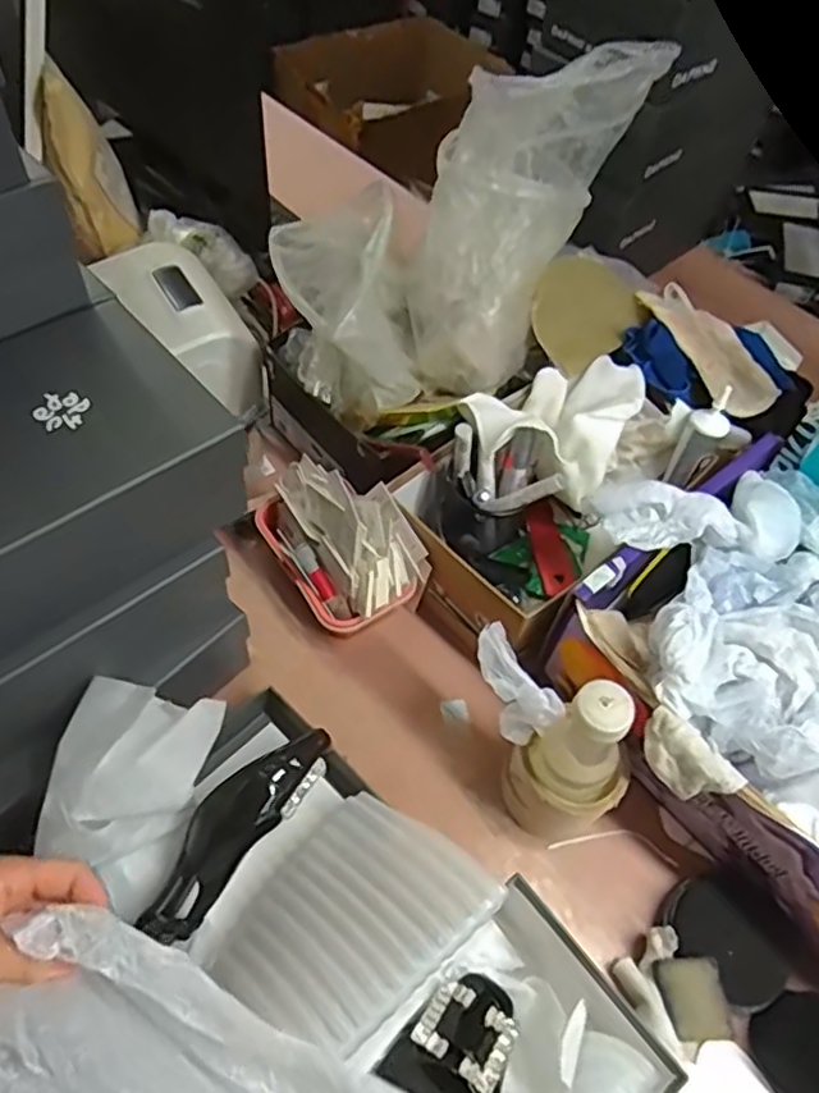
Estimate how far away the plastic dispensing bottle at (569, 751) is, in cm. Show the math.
Opposite edges: (511, 818), (635, 709)
Real size ≈ 12.7 cm
Apparent size = sqrt((635 - 511)^2 + (818 - 709)^2) = 165 px
Focal length ≈ 740 px
Depth = focal length * real size / apparent size = 740 * 12.7 / 165 = 57.0 cm
